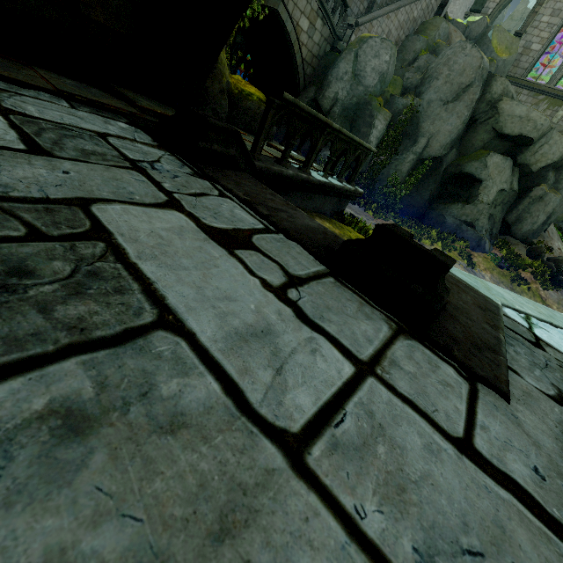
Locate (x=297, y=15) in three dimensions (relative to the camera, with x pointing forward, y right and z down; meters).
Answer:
(11.87, 0.69, -11.22)

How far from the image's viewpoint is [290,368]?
98 cm

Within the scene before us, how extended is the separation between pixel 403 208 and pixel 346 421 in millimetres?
17290

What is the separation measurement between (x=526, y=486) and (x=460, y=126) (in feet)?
57.1

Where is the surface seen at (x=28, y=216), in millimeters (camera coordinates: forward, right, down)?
(1065, -957, -245)

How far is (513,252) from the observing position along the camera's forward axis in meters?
14.5

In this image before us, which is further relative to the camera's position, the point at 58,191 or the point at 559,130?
the point at 559,130

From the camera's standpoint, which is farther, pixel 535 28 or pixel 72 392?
pixel 535 28

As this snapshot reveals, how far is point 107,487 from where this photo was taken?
532mm

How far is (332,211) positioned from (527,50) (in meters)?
29.6

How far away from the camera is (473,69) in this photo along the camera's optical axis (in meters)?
13.3

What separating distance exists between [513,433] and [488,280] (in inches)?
544

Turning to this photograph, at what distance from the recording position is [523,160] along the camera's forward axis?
14195mm

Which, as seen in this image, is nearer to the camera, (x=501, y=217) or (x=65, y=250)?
(x=65, y=250)

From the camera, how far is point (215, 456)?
2.15 feet

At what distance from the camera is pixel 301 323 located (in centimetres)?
127

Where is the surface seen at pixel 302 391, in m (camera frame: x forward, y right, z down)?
(0.94, 0.07, 0.36)

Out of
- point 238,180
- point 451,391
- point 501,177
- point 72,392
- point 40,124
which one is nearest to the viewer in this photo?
point 72,392

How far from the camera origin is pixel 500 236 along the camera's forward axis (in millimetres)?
16078

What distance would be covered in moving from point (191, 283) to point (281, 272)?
1.85ft

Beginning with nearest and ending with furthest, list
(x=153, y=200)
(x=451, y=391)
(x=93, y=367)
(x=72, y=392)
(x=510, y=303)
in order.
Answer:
(x=72, y=392) → (x=93, y=367) → (x=451, y=391) → (x=153, y=200) → (x=510, y=303)

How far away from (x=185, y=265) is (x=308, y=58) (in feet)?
53.8

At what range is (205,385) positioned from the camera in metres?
0.79
